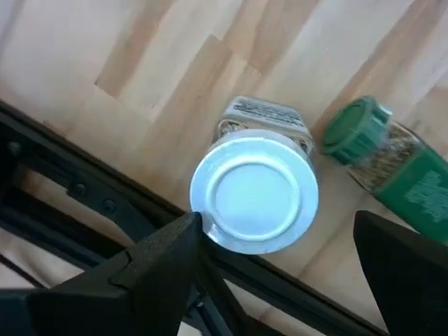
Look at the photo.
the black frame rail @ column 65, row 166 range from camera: 0.190 m
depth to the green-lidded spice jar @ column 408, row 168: 0.172 m
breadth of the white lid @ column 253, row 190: 0.045 m
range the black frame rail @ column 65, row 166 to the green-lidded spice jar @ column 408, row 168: 0.208 m
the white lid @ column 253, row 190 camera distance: 0.104 m
